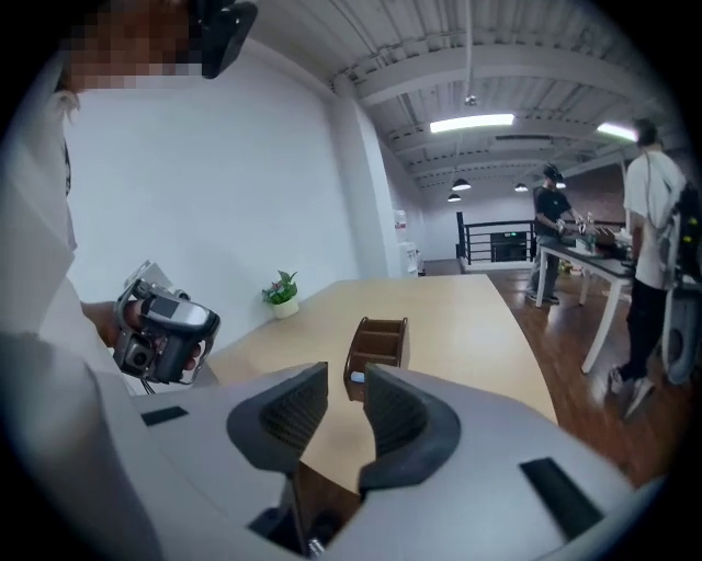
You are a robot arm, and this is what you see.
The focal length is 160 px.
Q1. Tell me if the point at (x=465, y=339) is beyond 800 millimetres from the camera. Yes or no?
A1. No.

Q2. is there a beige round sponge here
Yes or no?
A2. No.

